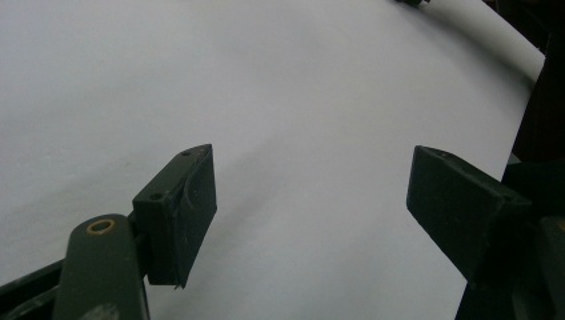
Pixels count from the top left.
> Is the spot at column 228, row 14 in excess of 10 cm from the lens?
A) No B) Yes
B
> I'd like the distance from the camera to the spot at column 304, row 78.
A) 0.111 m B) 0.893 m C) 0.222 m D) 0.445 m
C
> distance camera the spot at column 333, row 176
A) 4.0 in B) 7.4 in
B
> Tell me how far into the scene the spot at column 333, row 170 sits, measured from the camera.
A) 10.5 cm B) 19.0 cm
B
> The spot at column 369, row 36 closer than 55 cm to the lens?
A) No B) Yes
B
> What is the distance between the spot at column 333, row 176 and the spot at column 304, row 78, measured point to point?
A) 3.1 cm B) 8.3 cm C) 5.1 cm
B
